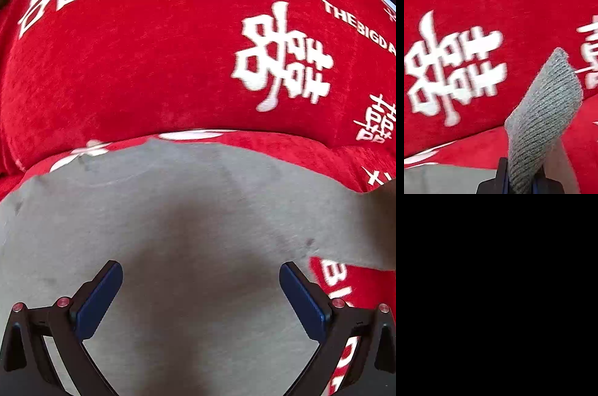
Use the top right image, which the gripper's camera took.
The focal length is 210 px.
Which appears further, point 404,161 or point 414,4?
point 404,161

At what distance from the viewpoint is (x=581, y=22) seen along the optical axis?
366 mm

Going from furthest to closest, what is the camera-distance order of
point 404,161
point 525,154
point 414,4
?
point 404,161, point 414,4, point 525,154

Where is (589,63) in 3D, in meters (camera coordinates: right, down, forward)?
(0.174, -0.069, 0.389)

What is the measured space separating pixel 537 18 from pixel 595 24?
11.5 cm

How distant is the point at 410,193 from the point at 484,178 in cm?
15.1

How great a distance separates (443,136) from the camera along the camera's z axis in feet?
1.383

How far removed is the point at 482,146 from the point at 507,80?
0.136 m

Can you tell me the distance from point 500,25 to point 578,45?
0.501 ft

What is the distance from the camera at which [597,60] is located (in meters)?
0.386

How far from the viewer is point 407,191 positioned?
335 millimetres

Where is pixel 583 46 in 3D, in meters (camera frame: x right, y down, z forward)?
(0.157, -0.100, 0.379)

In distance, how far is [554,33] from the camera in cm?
37.5

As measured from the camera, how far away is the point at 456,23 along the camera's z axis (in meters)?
0.361

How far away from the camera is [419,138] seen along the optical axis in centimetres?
41.6

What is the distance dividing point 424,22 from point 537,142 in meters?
0.350

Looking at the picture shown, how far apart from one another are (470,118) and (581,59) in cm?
24.7

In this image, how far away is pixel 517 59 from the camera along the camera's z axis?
1.244ft

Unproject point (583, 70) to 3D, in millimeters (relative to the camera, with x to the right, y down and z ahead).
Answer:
(163, -56, 395)

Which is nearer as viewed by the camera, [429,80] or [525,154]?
[525,154]

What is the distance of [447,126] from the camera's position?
407 millimetres

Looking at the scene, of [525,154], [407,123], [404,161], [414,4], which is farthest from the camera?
[404,161]
